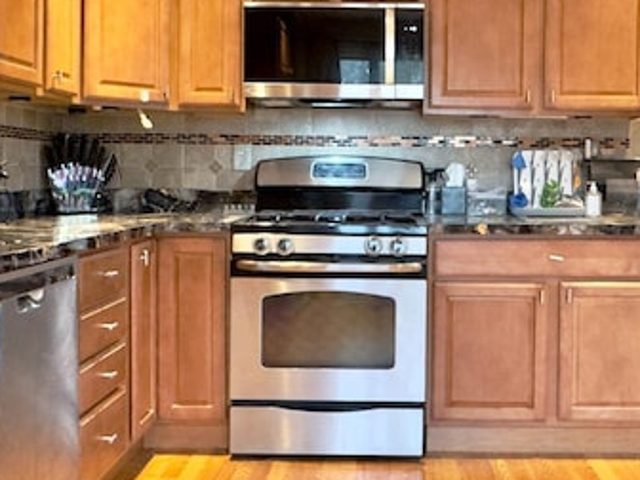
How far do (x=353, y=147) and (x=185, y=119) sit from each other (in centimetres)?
76

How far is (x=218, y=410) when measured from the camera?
314cm

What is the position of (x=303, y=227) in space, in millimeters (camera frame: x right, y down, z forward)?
(-55, -47, 2989)

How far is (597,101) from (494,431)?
1.38 meters

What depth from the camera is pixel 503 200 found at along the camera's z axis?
11.6 ft

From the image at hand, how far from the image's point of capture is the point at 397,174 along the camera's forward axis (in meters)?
3.47

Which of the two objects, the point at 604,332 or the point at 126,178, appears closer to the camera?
the point at 604,332

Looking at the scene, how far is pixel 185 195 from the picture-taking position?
3.69 meters

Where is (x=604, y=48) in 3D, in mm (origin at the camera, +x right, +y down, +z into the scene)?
(1158, -780, 3145)

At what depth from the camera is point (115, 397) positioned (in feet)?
8.98

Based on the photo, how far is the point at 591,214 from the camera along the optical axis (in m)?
3.38

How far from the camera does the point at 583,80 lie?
3.17 m

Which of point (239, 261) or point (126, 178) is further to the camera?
point (126, 178)

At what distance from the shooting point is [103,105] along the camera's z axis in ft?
10.7

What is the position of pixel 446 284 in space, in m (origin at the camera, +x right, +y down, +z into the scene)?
(0.47, 0.17, 2.99)

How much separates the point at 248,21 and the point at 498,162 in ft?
4.07

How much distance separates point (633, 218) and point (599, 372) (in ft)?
2.32

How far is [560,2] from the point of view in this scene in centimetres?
315

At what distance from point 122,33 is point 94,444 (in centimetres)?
156

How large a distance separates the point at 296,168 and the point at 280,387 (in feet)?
3.20

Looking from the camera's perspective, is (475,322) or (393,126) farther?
(393,126)
